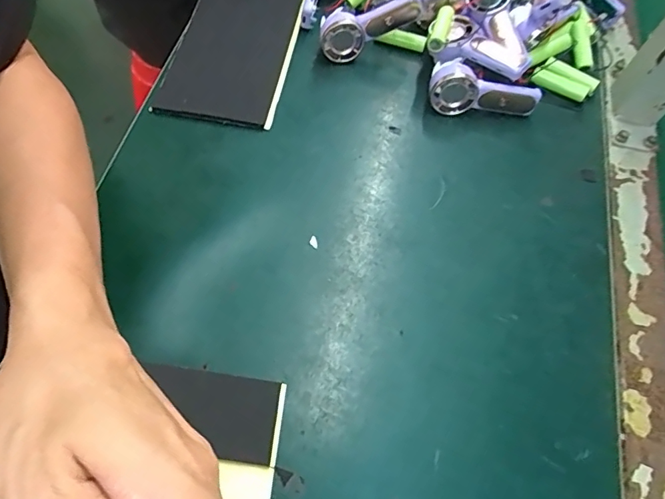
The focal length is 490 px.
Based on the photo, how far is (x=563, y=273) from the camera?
1.241 feet

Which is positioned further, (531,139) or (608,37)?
(608,37)

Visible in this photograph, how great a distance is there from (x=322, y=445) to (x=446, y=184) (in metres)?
0.229

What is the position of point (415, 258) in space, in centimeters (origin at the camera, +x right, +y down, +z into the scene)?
(6.2, 0.7, 37.1)

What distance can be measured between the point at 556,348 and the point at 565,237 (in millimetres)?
92

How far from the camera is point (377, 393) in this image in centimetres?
32.1

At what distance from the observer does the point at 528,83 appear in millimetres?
440

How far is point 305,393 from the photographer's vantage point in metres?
0.316

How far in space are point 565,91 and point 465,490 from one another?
0.352 meters

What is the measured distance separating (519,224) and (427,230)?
0.073 meters

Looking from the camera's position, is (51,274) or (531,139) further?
(531,139)

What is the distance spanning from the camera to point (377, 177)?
1.335 ft

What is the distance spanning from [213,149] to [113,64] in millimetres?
674

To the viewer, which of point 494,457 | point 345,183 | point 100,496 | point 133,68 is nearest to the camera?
point 100,496

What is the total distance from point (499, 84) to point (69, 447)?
0.410 m

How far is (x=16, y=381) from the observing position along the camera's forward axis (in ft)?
0.593

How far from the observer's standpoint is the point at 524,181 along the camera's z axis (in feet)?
1.346

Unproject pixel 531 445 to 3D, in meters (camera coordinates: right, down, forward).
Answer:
(0.125, 0.123, 0.316)

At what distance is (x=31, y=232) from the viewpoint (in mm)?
228

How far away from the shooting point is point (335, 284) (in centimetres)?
35.5

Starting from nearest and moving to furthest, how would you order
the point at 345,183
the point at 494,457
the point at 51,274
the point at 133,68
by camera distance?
the point at 51,274 → the point at 494,457 → the point at 345,183 → the point at 133,68

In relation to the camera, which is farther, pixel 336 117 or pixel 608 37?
pixel 608 37

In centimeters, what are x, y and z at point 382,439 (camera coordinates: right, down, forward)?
(3.1, 11.9, 30.7)
